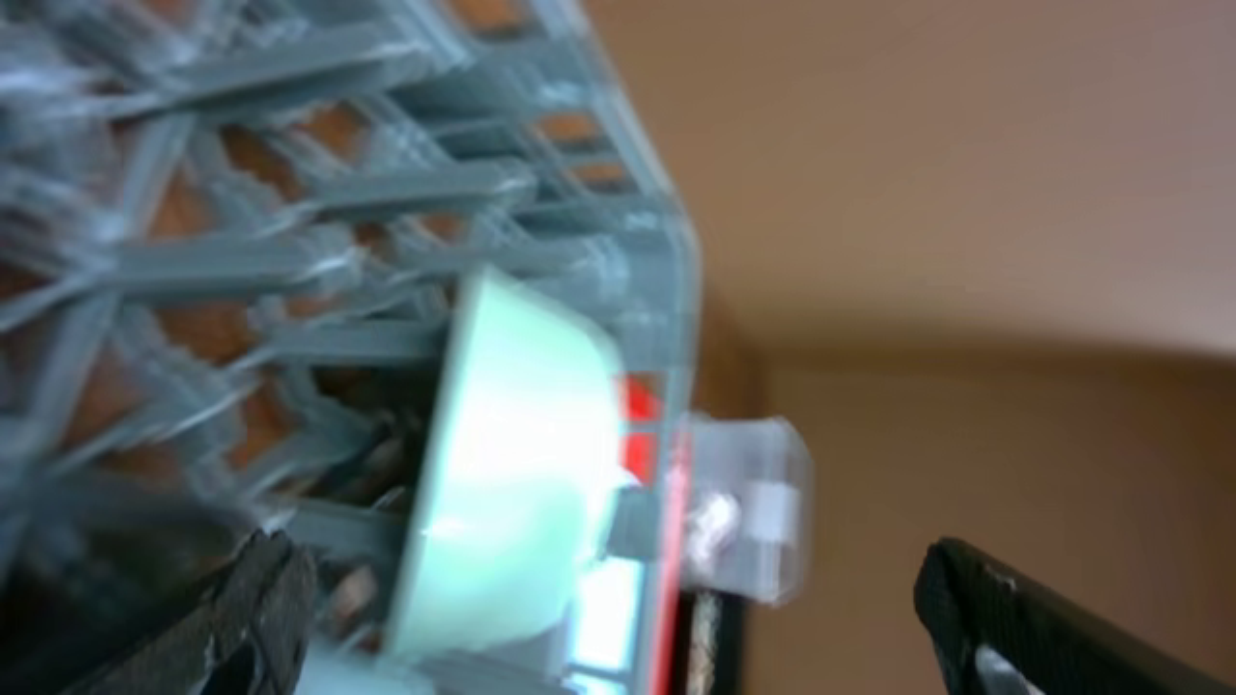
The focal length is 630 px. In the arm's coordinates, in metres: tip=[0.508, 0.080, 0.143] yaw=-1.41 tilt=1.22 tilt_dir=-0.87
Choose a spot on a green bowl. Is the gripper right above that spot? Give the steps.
Green bowl: pixel (501, 481)
Where the gripper would land: (104, 497)
Gap right in the picture: about 0.040 m
Gap up in the picture: about 0.005 m
Picture right, in the arm's axes = (cos(yaw), sin(yaw)) = (cos(-1.41), sin(-1.41)) = (0.160, -0.987)
Picture up, in the arm's axes = (-sin(yaw), cos(yaw)) = (0.987, 0.160)
Move = gap right * picture right + gap up * picture up = 0.040 * (0.160, -0.987) + 0.005 * (0.987, 0.160) = (0.011, -0.039) m
Goal = tip + move = (0.508, 0.080) + (0.011, -0.039) = (0.519, 0.041) m
Length of the move = sqrt(0.011^2 + (-0.039)^2) = 0.041 m
Lined up (within 0.02 m)? 0.041 >= 0.02, so no
